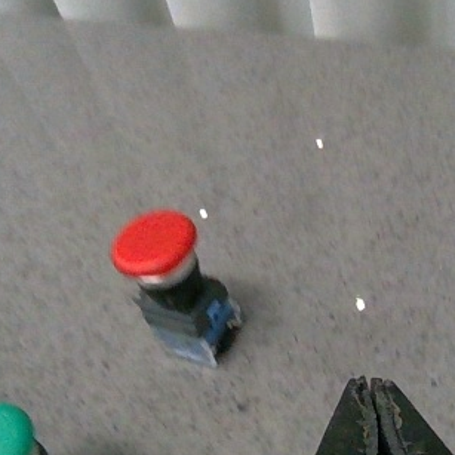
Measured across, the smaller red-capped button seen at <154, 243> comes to 3.5 cm.
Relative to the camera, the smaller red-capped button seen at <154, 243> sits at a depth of 24.9 cm.
